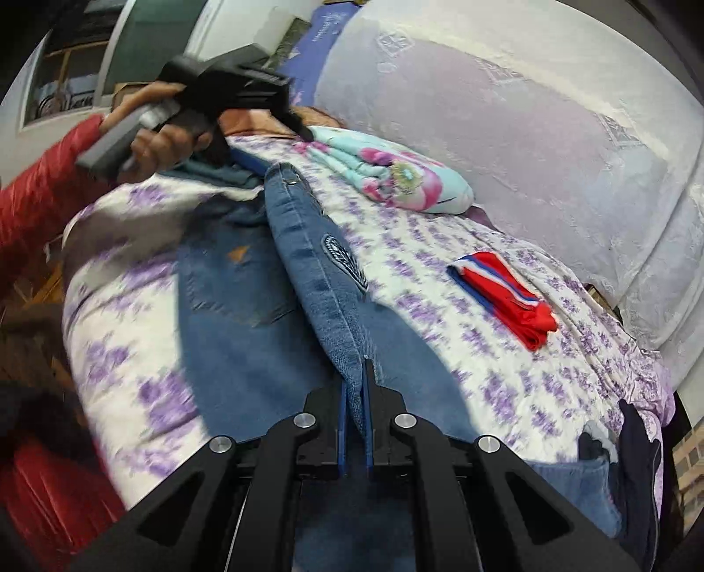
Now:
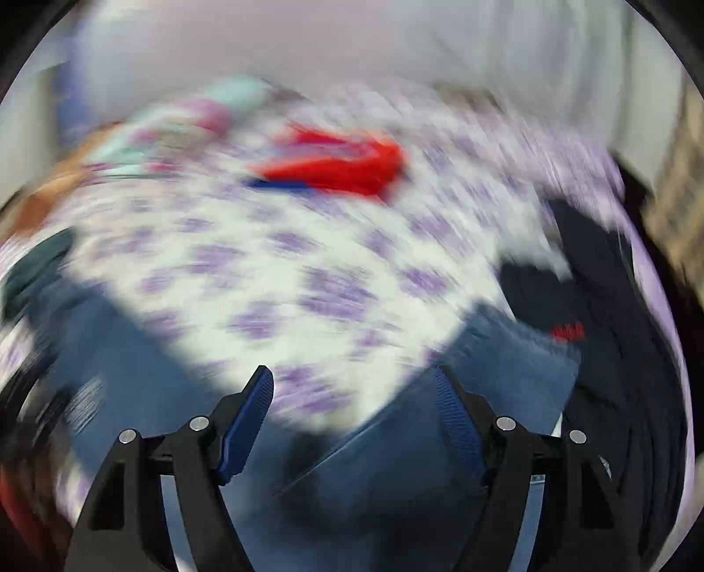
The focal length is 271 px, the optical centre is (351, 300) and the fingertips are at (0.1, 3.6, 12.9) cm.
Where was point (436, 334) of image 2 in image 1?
[542, 458]
